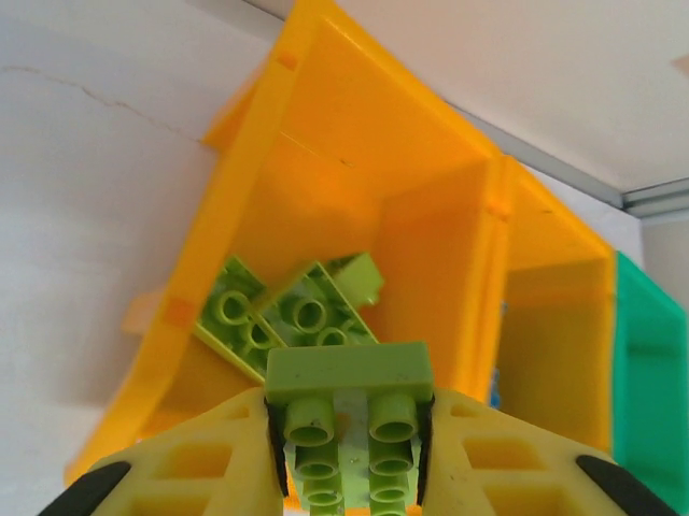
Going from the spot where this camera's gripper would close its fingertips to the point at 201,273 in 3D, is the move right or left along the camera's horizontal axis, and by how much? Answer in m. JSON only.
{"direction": "left", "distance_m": 0.040}

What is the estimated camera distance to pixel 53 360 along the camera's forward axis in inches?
6.07

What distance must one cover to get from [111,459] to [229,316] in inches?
4.30

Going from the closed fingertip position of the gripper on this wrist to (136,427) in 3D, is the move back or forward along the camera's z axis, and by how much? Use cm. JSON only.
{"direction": "forward", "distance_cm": 2.0}

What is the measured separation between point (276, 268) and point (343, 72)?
95mm

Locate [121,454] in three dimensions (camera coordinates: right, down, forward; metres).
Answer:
(-0.035, 0.031, 0.066)

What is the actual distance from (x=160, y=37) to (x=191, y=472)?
0.646ft

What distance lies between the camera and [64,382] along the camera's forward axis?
155 millimetres

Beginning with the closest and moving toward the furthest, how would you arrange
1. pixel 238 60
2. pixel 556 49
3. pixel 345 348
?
pixel 345 348, pixel 238 60, pixel 556 49

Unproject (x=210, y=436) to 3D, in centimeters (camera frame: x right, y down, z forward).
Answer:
(-2.3, 3.1, 7.2)

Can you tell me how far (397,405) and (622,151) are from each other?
45.3 cm

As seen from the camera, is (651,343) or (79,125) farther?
(651,343)

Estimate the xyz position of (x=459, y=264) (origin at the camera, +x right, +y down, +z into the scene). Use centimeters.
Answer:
(5.0, 0.3, 18.8)

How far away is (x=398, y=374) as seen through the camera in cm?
8.0

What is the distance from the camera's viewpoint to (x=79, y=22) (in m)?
0.176

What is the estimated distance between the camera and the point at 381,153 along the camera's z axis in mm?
213

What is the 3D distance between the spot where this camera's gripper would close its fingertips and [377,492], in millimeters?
19

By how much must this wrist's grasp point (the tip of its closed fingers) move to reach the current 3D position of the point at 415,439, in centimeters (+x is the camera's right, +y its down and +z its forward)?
(1.2, 0.1, -1.0)

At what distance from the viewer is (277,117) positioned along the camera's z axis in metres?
0.134

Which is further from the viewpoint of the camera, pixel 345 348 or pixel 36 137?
pixel 36 137

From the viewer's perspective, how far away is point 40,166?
0.161 meters

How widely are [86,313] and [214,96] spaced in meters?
0.116

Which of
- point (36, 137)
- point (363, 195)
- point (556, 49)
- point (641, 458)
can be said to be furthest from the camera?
point (641, 458)

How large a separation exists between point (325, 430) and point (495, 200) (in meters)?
0.152

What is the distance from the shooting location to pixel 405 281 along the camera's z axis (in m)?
0.209

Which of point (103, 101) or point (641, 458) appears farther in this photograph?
point (641, 458)

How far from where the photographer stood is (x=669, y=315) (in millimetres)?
314
